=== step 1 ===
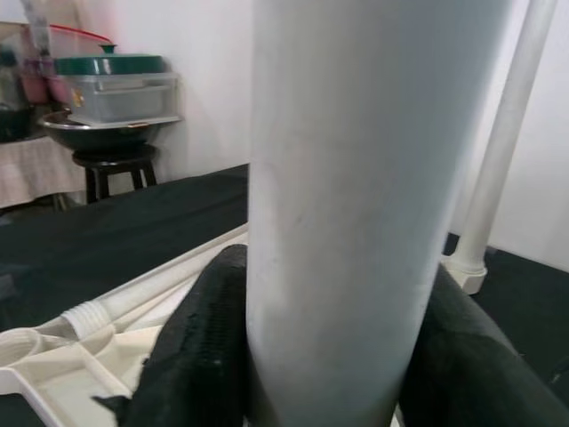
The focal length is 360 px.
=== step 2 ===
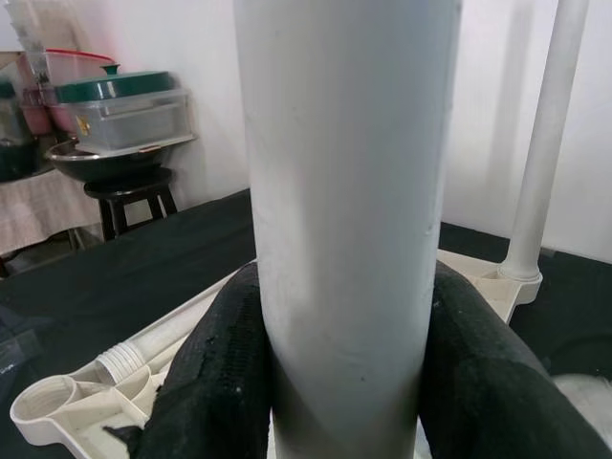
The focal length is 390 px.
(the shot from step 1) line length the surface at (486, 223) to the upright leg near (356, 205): 20.9 in.
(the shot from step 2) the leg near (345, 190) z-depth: 2.1 in.
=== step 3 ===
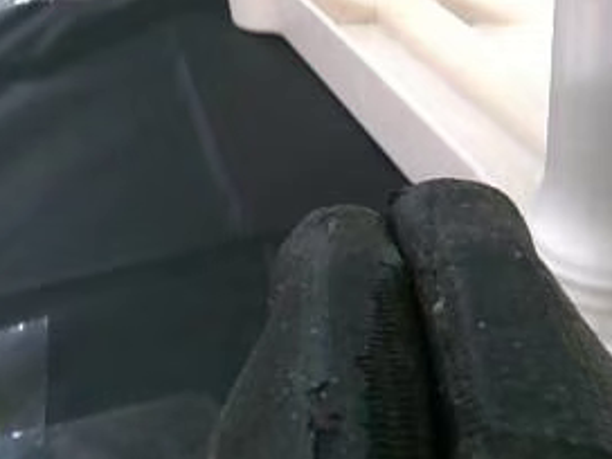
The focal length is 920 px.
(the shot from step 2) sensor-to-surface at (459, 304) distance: 2.7 in.
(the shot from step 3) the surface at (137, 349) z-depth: 11.1 in.
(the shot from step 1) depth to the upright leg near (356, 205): 2.3 in.
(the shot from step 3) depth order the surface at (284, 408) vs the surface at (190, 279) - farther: The surface at (190, 279).
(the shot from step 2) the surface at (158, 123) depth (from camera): 39.2 in.
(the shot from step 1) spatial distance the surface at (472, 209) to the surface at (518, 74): 7.3 in.
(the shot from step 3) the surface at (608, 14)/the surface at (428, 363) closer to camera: The surface at (428, 363).
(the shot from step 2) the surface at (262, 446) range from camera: 2.5 in.
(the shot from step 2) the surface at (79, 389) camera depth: 15.1 in.
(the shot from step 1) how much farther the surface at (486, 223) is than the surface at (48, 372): 6.4 in.
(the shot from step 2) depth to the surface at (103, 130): 36.0 in.
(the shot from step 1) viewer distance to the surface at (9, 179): 40.7 in.
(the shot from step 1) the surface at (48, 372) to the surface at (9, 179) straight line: 36.1 in.
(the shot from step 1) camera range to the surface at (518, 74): 17.5 in.
